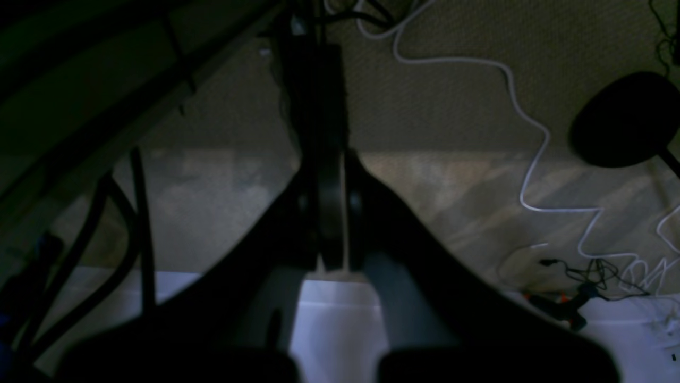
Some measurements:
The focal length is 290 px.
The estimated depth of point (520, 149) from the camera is 332 mm.
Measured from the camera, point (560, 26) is 248 mm away.
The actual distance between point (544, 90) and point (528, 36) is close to 60 mm.
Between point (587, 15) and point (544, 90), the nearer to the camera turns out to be point (587, 15).
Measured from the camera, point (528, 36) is 254 mm away.
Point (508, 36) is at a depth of 254 mm.
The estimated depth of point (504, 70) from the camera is 273 mm.
